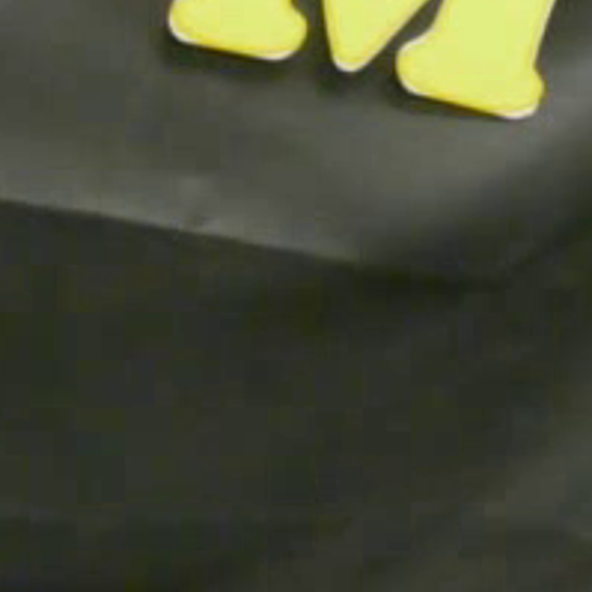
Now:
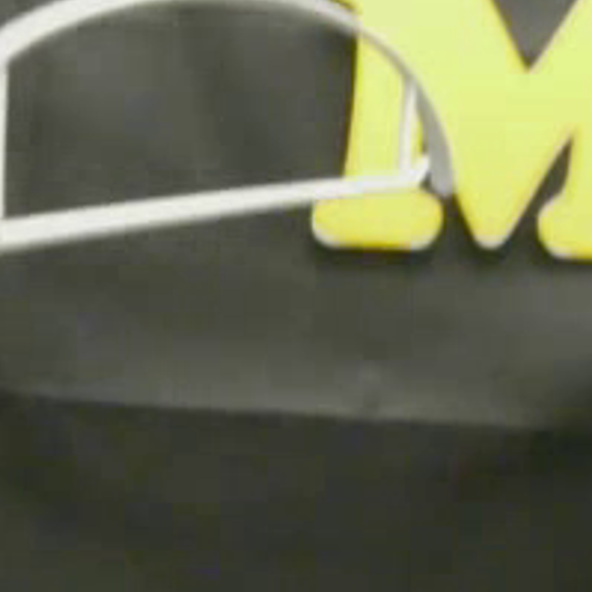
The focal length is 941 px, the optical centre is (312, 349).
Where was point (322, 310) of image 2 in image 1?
[157, 112]
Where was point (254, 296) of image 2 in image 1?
[88, 87]
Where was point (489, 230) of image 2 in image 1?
[349, 54]
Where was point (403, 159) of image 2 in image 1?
out of view
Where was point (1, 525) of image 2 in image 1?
out of view
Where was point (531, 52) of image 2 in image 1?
out of view
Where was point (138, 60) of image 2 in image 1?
out of view
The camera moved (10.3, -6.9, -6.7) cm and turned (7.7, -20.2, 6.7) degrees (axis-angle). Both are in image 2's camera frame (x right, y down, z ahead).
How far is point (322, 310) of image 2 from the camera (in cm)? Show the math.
Match in image 1: (157, 112)
Lens distortion: too large to triangulate
Estimated depth ≈ 77.2 cm
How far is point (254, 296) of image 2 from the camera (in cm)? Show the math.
Match in image 1: (88, 87)
Lens distortion: too large to triangulate
Estimated depth ≈ 76.7 cm
